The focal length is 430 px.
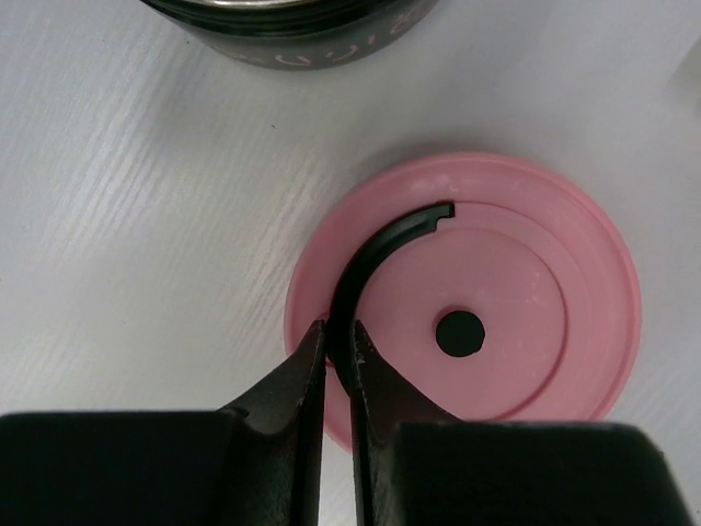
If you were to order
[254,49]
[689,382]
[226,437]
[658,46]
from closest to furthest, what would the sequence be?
1. [226,437]
2. [254,49]
3. [658,46]
4. [689,382]

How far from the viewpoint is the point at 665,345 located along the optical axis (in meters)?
0.162

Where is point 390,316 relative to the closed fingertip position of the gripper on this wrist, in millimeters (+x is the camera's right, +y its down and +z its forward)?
(18, -3, 1)

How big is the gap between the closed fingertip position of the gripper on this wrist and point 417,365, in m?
0.032

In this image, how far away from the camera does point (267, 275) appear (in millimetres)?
164

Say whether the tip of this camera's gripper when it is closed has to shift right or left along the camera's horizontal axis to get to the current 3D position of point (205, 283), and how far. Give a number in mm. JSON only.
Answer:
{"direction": "left", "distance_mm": 52}

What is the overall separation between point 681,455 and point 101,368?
9.43 inches

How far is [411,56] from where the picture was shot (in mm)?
145

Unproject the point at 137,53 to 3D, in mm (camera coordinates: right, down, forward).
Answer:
(-75, -75, 149)

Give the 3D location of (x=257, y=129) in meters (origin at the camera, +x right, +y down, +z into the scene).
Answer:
(-0.033, -0.049, 0.153)

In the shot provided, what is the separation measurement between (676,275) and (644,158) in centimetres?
4.5

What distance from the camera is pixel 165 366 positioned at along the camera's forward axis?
17.4cm

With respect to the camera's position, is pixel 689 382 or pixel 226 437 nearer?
pixel 226 437

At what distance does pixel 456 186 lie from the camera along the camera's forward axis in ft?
0.451

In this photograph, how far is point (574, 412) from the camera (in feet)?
0.487

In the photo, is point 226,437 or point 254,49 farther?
point 254,49

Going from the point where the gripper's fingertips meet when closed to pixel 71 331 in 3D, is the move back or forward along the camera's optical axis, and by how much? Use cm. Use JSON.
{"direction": "forward", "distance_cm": 2.4}

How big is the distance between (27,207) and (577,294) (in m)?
0.202

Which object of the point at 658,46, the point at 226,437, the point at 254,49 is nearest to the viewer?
the point at 226,437

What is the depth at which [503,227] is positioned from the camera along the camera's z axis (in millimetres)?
139

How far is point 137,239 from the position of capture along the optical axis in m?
0.163

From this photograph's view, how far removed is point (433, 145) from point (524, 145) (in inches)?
1.25

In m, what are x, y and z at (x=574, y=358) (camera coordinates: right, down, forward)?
(0.076, 0.031, 0.145)

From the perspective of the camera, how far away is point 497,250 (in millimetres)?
141

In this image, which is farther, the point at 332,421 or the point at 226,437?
the point at 332,421

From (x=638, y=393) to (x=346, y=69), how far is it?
0.166 meters

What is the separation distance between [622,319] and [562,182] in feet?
0.162
